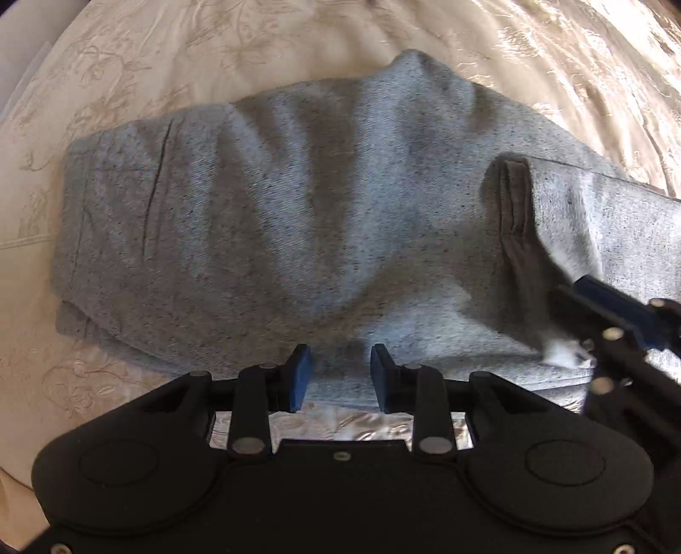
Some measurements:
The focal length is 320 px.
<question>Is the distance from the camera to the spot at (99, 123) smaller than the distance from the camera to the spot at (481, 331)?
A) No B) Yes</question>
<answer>A</answer>
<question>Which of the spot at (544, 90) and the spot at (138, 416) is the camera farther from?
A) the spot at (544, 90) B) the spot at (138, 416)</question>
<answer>A</answer>
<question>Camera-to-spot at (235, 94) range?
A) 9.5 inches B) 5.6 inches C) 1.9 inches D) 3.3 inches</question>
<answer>A</answer>
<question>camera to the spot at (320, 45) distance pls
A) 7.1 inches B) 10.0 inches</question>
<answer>B</answer>
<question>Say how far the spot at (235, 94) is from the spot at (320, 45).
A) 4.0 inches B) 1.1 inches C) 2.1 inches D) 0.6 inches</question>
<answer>A</answer>
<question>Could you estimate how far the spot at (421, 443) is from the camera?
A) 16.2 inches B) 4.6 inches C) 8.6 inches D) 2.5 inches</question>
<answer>D</answer>
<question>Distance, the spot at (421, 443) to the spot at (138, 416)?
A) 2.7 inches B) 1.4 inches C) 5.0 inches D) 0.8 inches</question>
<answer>A</answer>
